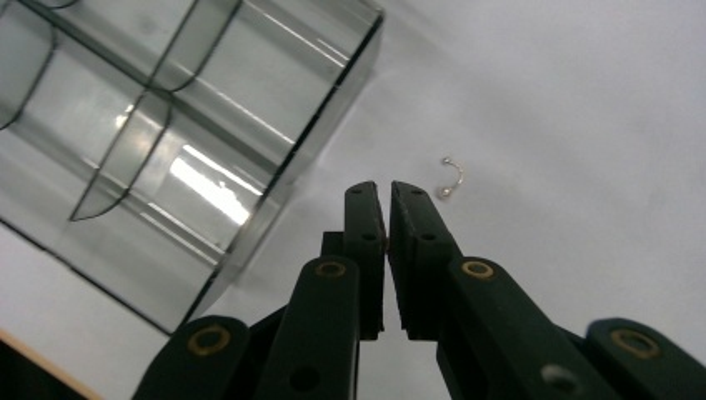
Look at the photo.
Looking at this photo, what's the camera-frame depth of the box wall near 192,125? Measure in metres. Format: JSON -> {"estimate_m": 0.154}
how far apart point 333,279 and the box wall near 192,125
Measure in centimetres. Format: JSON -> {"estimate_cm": 11.8}
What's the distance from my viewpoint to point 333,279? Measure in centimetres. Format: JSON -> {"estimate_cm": 6.7}
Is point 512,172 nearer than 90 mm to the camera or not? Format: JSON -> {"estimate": false}
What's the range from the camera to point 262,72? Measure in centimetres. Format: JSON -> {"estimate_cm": 15.0}
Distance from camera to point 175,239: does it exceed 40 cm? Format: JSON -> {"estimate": false}
